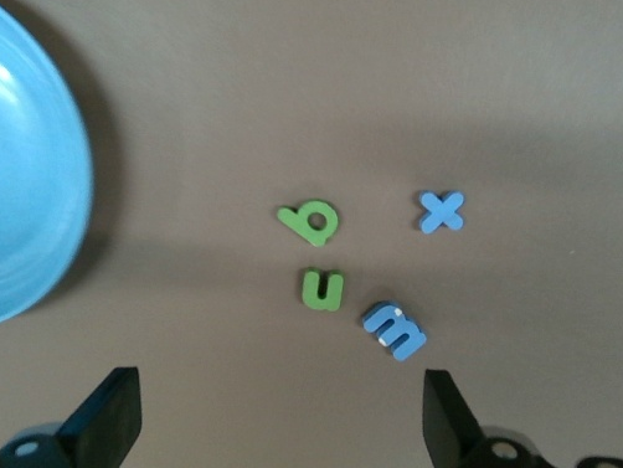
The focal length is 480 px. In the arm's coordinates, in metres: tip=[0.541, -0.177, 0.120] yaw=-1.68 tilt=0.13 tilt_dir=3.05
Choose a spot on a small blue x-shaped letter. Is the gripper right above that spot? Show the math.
Small blue x-shaped letter: at (441, 215)
Going straight down, the gripper lands at: (293, 271)
Gap right in the image ≈ 0.086 m
Gap up in the image ≈ 0.035 m
Image right, in the arm's axes = (cos(yaw), sin(yaw)) = (cos(-1.68), sin(-1.68)) = (-0.109, -0.994)
Image up, in the arm's axes = (-sin(yaw), cos(yaw)) = (0.994, -0.109)
Move = gap right × image right + gap up × image up = 0.086 × (-0.109, -0.994) + 0.035 × (0.994, -0.109) = (0.025, -0.089) m
Goal = tip + move = (0.541, -0.177) + (0.025, -0.089) = (0.566, -0.266) m
Distance to move = √(0.025² + (-0.089)²) = 0.092 m
Lined up (within 0.02 m)? 0.092 ≥ 0.02, so no
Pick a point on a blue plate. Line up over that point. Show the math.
Blue plate: at (0, 150)
Going straight down, the gripper lands at: (293, 271)
Gap right in the image ≈ -0.163 m
Gap up in the image ≈ 0.078 m
Image right, in the arm's axes = (cos(yaw), sin(yaw)) = (cos(-1.68), sin(-1.68)) = (-0.109, -0.994)
Image up, in the arm's axes = (-sin(yaw), cos(yaw)) = (0.994, -0.109)
Move = gap right × image right + gap up × image up = -0.163 × (-0.109, -0.994) + 0.078 × (0.994, -0.109) = (0.095, 0.154) m
Goal = tip + move = (0.541, -0.177) + (0.095, 0.154) = (0.636, -0.023) m
Distance to move = √(0.095² + 0.154²) = 0.181 m
Lined up to begin with (within 0.02 m)? 0.181 ≥ 0.02, so no
